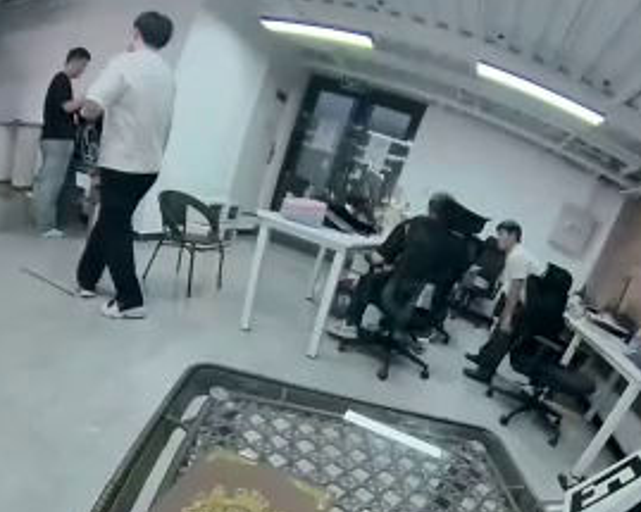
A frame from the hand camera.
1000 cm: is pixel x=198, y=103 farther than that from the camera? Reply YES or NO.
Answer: NO.
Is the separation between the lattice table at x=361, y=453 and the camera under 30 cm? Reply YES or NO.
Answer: NO.
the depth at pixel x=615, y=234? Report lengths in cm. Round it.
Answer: Looks like 382 cm.
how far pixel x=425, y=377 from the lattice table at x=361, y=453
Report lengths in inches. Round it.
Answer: Roughly 79 in.
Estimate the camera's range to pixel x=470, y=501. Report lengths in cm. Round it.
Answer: Depth: 42 cm.
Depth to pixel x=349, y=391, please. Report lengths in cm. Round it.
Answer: Roughly 189 cm from the viewpoint.
